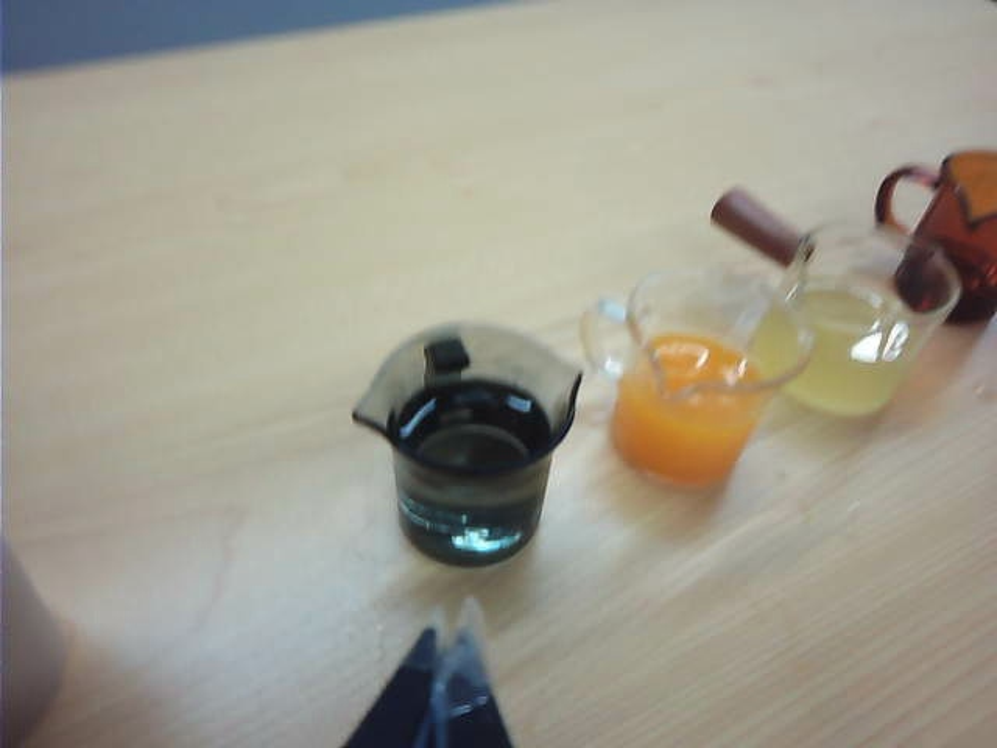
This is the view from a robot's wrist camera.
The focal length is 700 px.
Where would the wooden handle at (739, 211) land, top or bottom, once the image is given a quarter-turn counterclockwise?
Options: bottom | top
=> top
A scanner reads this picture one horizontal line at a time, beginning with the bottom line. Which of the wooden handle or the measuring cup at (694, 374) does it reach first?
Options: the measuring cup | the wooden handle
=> the measuring cup
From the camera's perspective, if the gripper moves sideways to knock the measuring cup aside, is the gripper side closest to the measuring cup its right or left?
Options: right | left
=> right
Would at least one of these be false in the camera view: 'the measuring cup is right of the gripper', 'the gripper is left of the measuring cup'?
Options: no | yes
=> no
